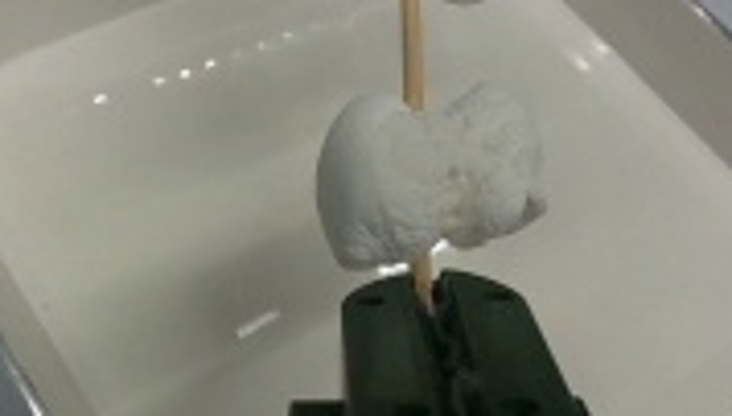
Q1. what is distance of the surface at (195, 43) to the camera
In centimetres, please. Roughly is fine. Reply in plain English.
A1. The surface at (195, 43) is at a depth of 18 cm.

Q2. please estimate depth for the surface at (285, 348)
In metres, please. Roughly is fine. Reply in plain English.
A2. The surface at (285, 348) lies at roughly 0.15 m from the camera.

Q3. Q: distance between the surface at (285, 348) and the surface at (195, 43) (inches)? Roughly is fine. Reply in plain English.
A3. Between the surface at (285, 348) and the surface at (195, 43), the distance is 3 in.

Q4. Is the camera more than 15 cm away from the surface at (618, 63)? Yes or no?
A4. Yes

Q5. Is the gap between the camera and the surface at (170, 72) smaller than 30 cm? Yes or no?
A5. Yes

